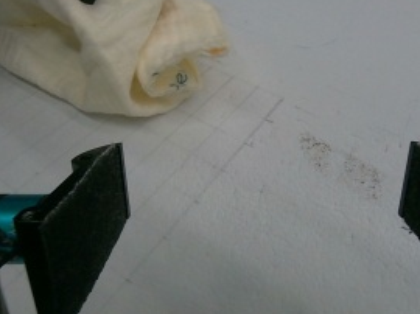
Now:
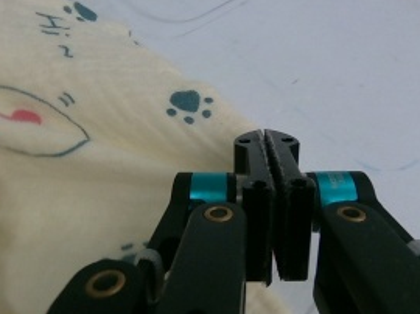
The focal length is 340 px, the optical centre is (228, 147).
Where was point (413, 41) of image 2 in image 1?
out of view
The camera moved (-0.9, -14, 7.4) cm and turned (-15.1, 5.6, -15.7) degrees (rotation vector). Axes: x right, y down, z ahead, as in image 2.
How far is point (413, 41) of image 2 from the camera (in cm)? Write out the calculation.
In image 1: out of view, so can't triangulate
Estimated depth ≈ 21.7 cm
